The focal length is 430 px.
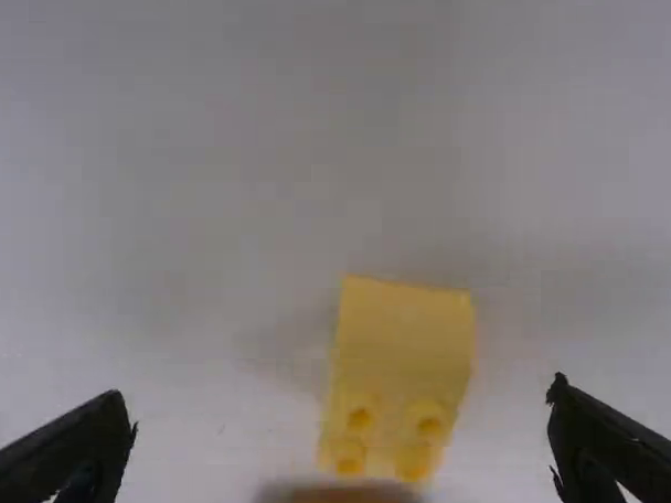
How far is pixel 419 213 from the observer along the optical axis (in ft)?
0.333

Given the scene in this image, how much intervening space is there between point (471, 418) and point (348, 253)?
6.9cm

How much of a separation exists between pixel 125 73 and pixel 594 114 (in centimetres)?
9.9

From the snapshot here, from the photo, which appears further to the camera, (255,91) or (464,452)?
(464,452)

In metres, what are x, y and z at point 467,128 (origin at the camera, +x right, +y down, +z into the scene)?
(0.028, -0.026, 0.092)

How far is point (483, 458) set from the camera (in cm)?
13.9

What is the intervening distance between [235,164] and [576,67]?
0.244 ft

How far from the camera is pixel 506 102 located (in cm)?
9.0

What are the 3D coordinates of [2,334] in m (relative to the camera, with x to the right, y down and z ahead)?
(-0.094, 0.023, 0.120)

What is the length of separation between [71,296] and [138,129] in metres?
0.051

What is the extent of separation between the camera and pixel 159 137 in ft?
0.311

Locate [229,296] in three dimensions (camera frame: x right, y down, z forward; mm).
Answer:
(-28, 12, 113)

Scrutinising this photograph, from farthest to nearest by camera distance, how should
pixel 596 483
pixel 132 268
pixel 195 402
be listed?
pixel 195 402, pixel 132 268, pixel 596 483

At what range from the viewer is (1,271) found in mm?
111

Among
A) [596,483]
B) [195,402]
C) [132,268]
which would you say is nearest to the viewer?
[596,483]

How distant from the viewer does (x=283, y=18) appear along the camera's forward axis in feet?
0.275

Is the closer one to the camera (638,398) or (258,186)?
(258,186)

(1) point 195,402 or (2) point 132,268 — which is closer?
(2) point 132,268

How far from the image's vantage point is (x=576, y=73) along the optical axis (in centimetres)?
8.7

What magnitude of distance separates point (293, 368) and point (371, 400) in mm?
33

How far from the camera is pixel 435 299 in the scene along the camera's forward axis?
0.350 feet

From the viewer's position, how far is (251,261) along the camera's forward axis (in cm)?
10.8

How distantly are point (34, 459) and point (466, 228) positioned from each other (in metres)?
0.094
